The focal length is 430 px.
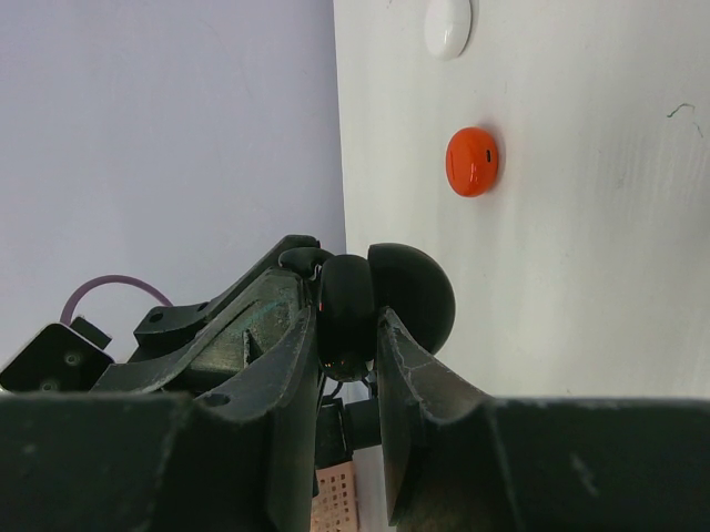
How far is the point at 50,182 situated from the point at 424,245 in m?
0.622

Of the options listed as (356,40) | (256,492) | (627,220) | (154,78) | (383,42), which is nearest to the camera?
(256,492)

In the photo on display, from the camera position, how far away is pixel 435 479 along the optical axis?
0.193ft

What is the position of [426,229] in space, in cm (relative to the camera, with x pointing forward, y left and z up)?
(42.8, -7.1, 3.7)

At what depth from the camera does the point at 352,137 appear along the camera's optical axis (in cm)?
66.1

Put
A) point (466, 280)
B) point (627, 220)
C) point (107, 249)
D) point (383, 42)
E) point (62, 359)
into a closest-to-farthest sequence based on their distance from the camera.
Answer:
point (627, 220) → point (62, 359) → point (466, 280) → point (383, 42) → point (107, 249)

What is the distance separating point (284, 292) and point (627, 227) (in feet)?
0.526

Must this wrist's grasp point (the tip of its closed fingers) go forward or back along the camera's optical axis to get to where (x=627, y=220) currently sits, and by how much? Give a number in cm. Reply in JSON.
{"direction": "forward", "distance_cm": 4.9}

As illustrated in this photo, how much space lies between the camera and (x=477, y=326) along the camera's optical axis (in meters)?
0.351

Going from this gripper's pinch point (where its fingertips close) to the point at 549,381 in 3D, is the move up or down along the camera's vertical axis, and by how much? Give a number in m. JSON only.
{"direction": "down", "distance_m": 0.054}

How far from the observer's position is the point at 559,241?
0.804 ft

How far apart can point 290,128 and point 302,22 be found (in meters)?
0.169

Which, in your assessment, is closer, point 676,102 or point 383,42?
point 676,102

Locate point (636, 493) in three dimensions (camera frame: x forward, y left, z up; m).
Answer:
(0.030, -0.020, -0.016)

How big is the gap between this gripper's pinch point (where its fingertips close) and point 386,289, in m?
0.016

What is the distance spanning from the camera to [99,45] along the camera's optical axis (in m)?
0.649

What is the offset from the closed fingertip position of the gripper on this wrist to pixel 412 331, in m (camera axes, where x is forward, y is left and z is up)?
(0.006, -0.022, -0.006)

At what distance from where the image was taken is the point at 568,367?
250mm

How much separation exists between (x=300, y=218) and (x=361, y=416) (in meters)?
0.384

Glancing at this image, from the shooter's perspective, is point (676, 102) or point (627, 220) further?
point (627, 220)

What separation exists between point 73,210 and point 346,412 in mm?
552

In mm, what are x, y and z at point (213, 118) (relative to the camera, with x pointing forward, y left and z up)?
(718, 236, 249)

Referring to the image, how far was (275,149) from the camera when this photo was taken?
0.757 m

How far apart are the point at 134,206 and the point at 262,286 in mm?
676

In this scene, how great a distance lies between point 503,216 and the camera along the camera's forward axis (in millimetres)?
297

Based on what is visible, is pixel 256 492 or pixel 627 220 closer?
pixel 256 492

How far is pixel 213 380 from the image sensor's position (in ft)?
0.578
